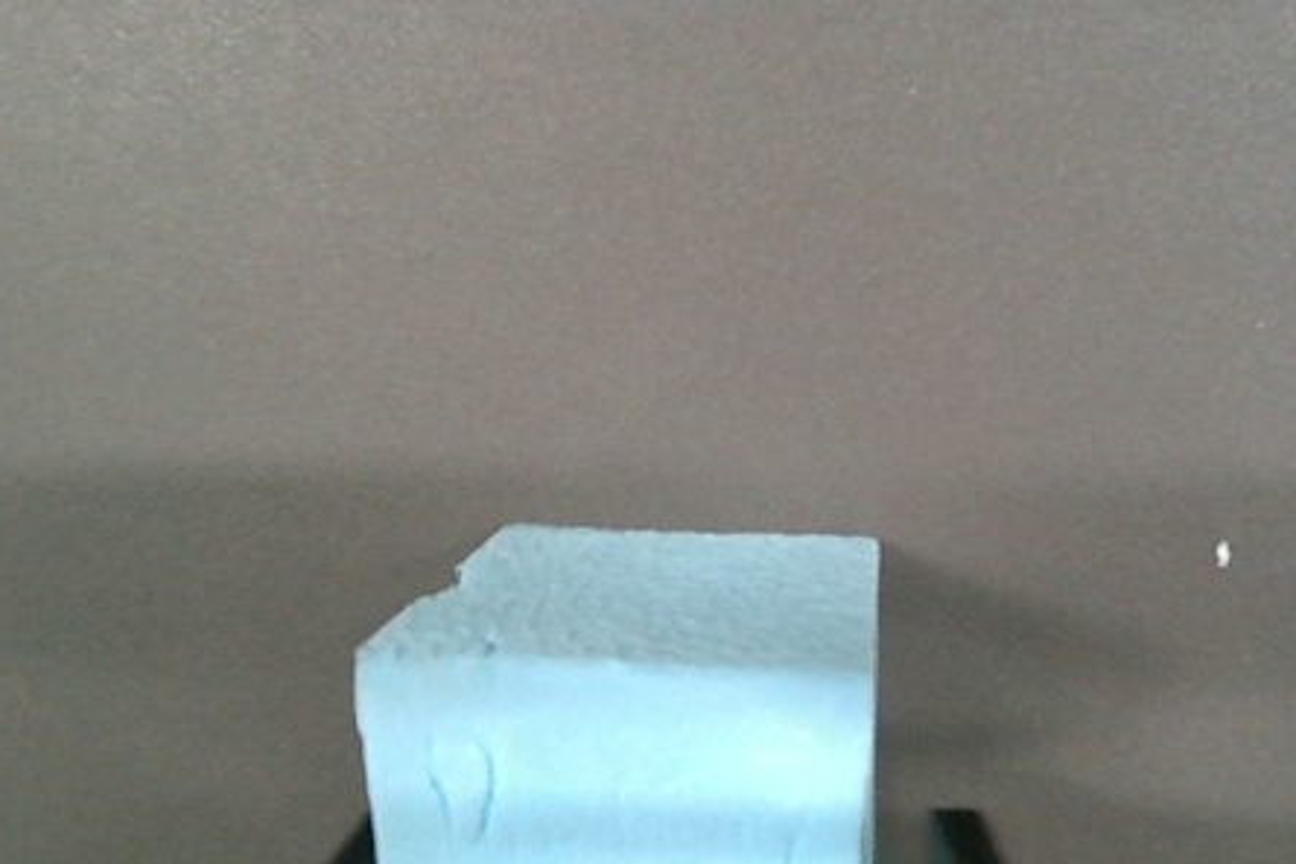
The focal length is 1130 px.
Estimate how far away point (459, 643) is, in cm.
12.4
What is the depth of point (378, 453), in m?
0.179
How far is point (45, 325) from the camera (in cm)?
18.0
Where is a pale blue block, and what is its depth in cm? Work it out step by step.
Pixel: (617, 731)
Endpoints: (377, 842), (868, 850)
Size in pixels = sqrt((868 - 377)**2 + (850 - 842)**2) = 491 px
True size ~ 5.4 cm
Depth = focal length * true size / size in pixels = 1130 * 5.4 / 491 = 12.4 cm
